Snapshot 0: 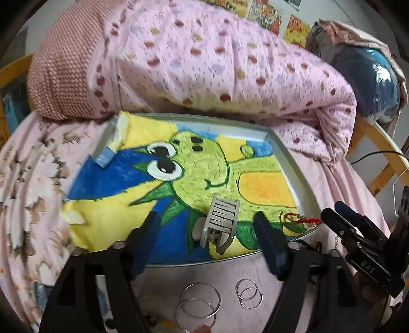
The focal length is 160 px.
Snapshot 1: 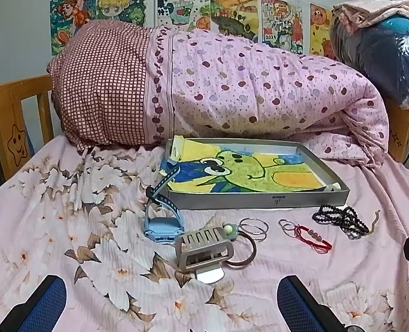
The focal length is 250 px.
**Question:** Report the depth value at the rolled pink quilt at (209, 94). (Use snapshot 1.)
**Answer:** 0.581 metres

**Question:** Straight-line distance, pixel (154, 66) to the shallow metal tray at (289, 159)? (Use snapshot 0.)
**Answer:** 0.306 metres

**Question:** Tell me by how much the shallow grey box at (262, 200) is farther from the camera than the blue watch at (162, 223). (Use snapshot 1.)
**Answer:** 0.063 metres

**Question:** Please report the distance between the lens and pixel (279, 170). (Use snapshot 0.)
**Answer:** 0.304 metres

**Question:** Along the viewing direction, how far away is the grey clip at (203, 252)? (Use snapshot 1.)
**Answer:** 0.267 metres

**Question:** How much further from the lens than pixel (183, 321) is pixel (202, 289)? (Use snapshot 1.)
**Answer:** 0.038 metres

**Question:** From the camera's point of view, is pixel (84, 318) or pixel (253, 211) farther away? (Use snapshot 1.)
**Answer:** Pixel (253, 211)

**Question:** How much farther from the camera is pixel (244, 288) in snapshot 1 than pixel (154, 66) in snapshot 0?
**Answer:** 0.054 metres

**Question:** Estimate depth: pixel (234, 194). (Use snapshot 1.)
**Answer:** 0.396 metres

